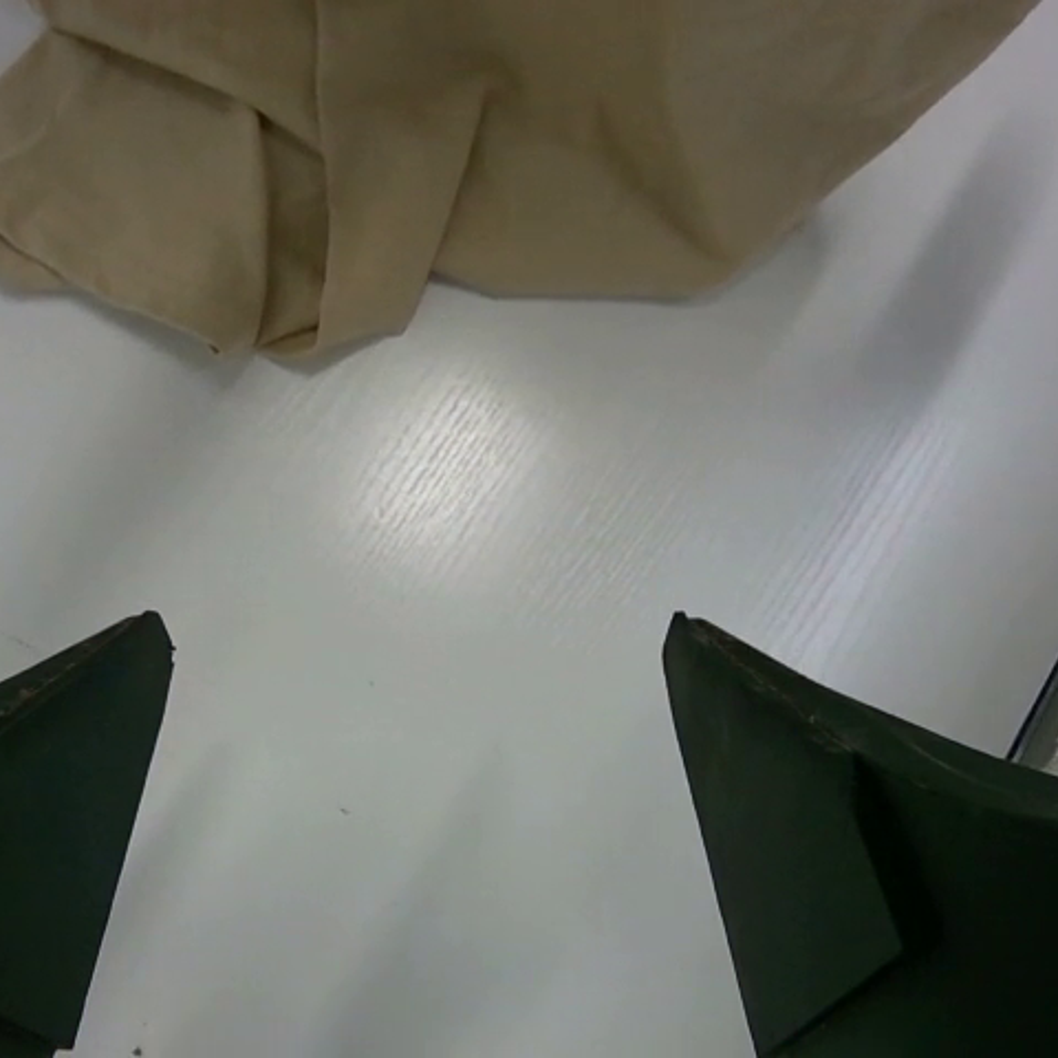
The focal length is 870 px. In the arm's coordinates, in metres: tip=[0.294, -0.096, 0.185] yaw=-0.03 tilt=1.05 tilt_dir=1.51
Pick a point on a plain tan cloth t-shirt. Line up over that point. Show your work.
Plain tan cloth t-shirt: pixel (256, 175)
Spot straight below the gripper: (413, 662)
Error right in the image ≈ -0.058 m
Error up in the image ≈ 0.179 m
Image right, in the arm's axes = (cos(yaw), sin(yaw)) = (cos(-0.03), sin(-0.03)) = (1.000, -0.030)
Image up, in the arm's axes = (-sin(yaw), cos(yaw)) = (0.030, 1.000)
Move = error right * image right + error up * image up = -0.058 * (1.000, -0.030) + 0.179 * (0.030, 1.000) = (-0.053, 0.181) m
Goal = tip + move = (0.294, -0.096) + (-0.053, 0.181) = (0.241, 0.085) m
Length of the move = sqrt((-0.053)^2 + 0.181^2) = 0.189 m
Lined up already (within 0.02 m)? 0.189 >= 0.02, so no
